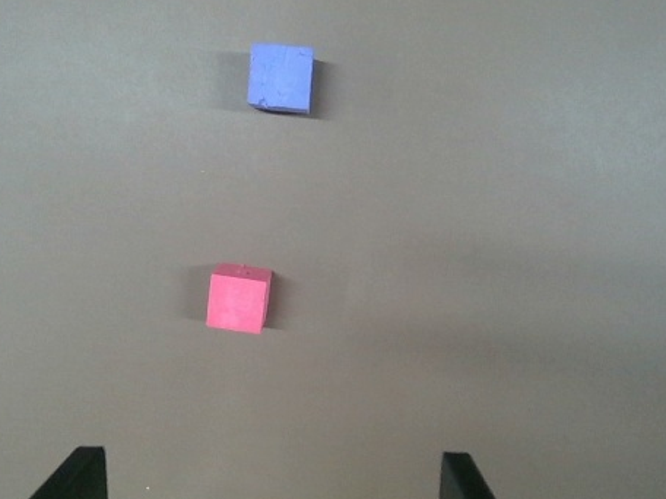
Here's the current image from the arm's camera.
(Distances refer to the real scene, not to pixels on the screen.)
Estimate the distance that separates the spot at pixel (146, 483) and the spot at pixel (32, 438). 15.2 centimeters
Quick one: depth of the spot at pixel (555, 223)? 65.1 centimeters
Say the depth of the spot at pixel (361, 85). 62.2 centimeters
Say how far the spot at pixel (555, 223) is from the spot at pixel (361, 85). 26.8 centimeters
